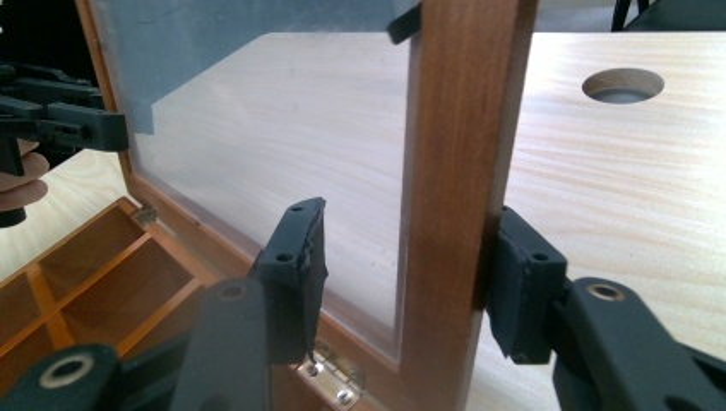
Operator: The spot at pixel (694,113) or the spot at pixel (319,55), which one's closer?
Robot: The spot at pixel (319,55) is nearer.
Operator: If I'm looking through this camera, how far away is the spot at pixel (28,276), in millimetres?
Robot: The camera is 222 mm from the spot at pixel (28,276).
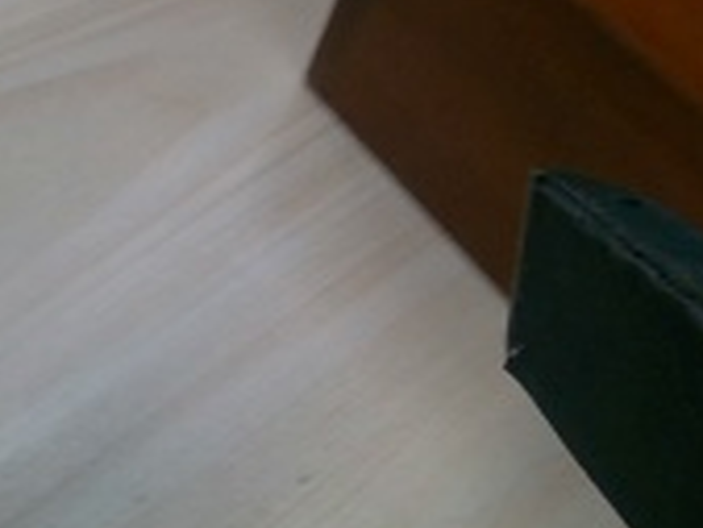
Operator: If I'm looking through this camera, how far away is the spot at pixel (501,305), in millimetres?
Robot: The camera is 186 mm from the spot at pixel (501,305).
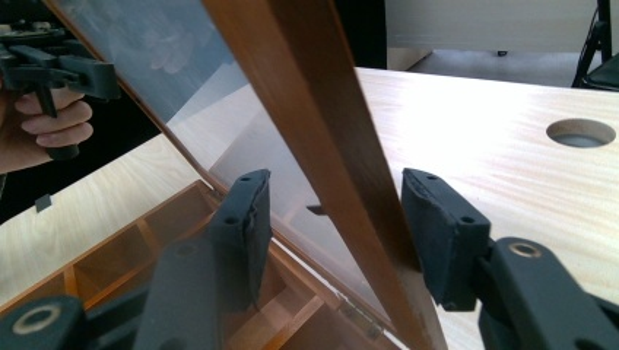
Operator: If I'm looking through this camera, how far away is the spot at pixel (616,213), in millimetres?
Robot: The camera is 227 mm from the spot at pixel (616,213).
